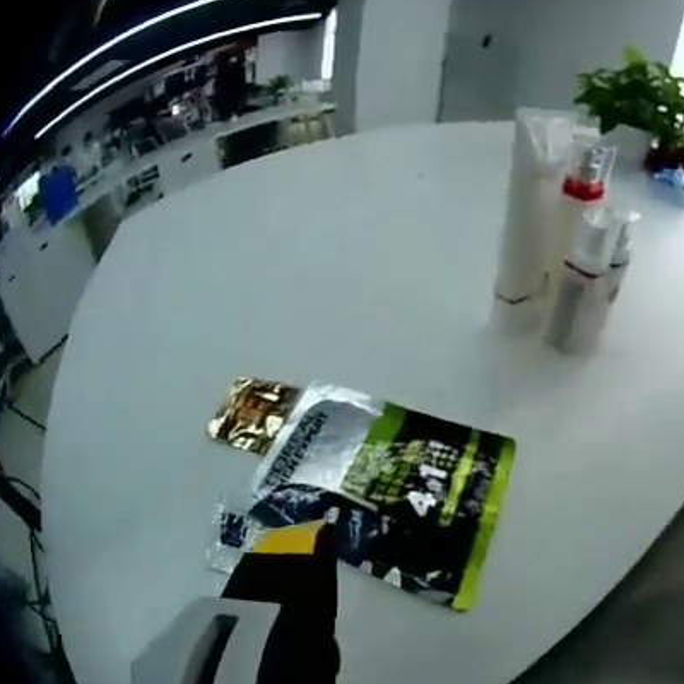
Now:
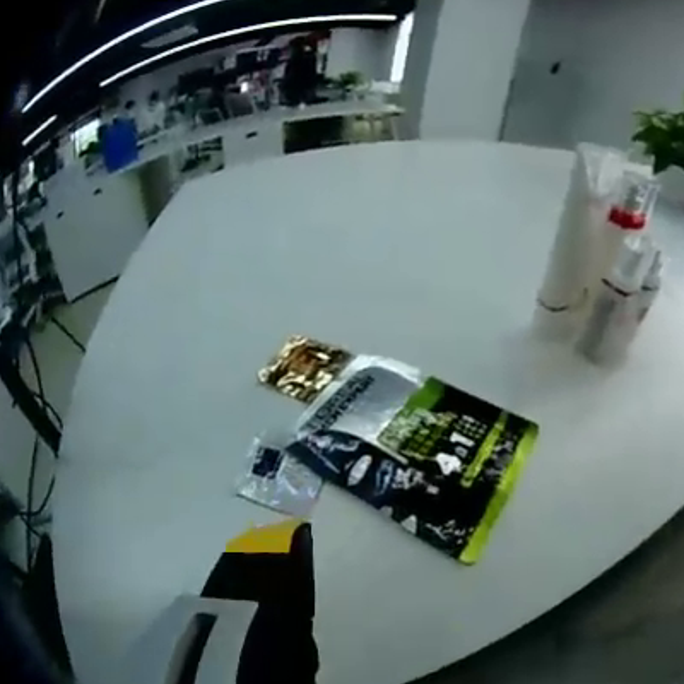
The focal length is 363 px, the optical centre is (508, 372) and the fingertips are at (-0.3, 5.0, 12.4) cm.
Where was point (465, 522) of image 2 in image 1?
[452, 567]
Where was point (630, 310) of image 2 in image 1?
[599, 292]
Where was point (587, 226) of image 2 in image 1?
[539, 202]
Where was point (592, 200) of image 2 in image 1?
[542, 173]
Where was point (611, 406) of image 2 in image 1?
[590, 401]
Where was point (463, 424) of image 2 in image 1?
[431, 453]
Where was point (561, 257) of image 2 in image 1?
[514, 240]
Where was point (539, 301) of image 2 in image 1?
[496, 295]
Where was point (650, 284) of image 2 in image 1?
[618, 260]
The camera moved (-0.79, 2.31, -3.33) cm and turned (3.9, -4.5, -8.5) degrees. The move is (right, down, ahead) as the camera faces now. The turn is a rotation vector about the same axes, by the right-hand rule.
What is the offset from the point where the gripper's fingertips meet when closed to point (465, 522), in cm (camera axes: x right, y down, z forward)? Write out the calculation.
Same point in image 1: (452, 567)
Lens distortion: too large to triangulate
Depth ≈ 21.0 cm
Right of the camera ≈ -2.6 cm
Down from the camera ≈ 9.3 cm
Offset = (right, down, depth) - fingertips = (-2.6, 9.3, 21.0) - (-0.3, 5.0, 12.4) = (-2.3, 4.3, 8.6) cm
Would the fingertips close on that exact spot? no
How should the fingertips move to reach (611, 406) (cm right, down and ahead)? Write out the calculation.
Same point in image 1: (590, 401)
Lens distortion: small
Without the rotation = (590, 401) rotated by (-3.9, 4.5, 8.5) degrees = (614, 441)
Shift in y = 441 - 406 = 35 px
Pixels from centre = 441 - 372 = 69 px
Depth = (focal length * move down - pixels from centre * move ahead) / shift = (363 * 2.31 - 69 * (-3.33)) / 35 = (838.53 - (-229.77)) / 35 = 1068.3 / 35 = 30.5 cm
Right of the camera ≈ 8.9 cm
Down from the camera ≈ 2.9 cm
Offset = (right, down, depth) - fingertips = (8.9, 2.9, 30.5) - (-0.3, 5.0, 12.4) = (9.2, -2.1, 18.1) cm
Would the fingertips close on that exact spot? no
